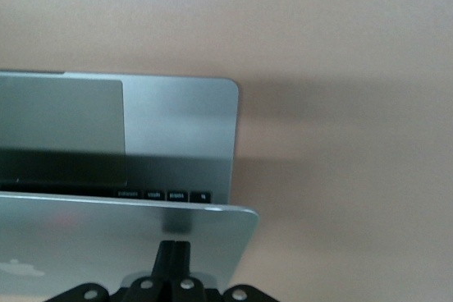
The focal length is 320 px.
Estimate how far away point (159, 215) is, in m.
0.162
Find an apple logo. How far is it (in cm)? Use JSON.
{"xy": [13, 267], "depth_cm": 21.5}
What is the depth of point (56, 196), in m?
0.160
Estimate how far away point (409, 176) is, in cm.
26.5
